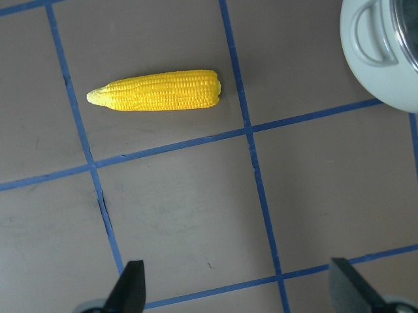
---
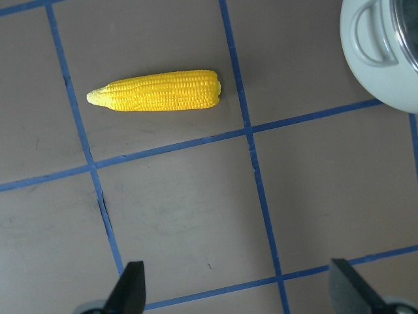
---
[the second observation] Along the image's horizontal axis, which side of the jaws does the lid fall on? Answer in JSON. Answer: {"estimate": "right"}
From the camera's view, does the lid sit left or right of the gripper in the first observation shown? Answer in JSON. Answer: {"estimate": "right"}
